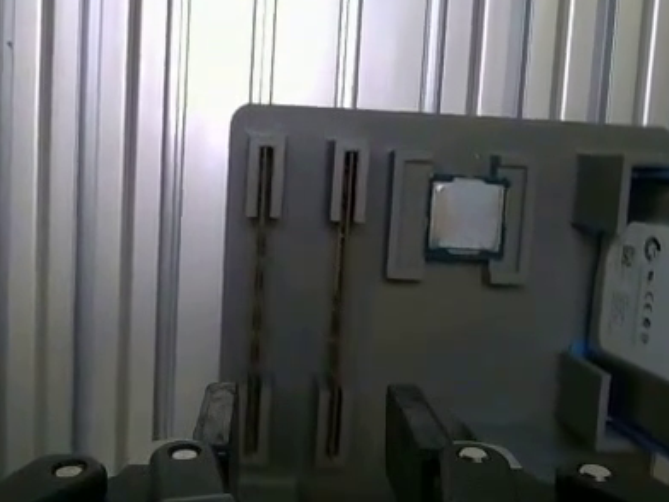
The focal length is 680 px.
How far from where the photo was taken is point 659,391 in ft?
0.90

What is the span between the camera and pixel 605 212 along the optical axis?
295 millimetres

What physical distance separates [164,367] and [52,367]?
53mm

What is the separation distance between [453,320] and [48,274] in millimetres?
188

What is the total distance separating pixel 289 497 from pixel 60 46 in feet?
0.76

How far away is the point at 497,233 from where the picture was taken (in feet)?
1.00

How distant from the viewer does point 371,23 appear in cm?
30.4

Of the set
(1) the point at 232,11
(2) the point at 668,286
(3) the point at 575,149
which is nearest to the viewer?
(2) the point at 668,286

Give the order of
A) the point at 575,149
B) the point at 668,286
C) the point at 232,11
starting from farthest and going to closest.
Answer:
the point at 575,149 → the point at 232,11 → the point at 668,286

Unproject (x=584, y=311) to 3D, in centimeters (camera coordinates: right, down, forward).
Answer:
(11.5, 2.8, 32.7)

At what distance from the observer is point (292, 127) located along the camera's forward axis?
0.977 ft

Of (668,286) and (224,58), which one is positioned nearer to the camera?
(668,286)

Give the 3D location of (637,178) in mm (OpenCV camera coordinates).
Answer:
(124, -30, 291)

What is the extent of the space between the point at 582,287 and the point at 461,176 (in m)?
0.08

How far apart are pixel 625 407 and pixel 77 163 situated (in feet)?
0.85

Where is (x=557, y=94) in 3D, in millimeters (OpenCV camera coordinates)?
(102, -72, 320)

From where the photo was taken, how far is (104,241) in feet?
0.99

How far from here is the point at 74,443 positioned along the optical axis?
31.2cm

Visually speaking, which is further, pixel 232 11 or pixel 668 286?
pixel 232 11

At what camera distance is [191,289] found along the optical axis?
30.9 cm

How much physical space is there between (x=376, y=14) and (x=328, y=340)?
0.15 metres

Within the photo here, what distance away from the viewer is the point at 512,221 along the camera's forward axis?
308 millimetres

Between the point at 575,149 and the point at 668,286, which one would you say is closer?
the point at 668,286
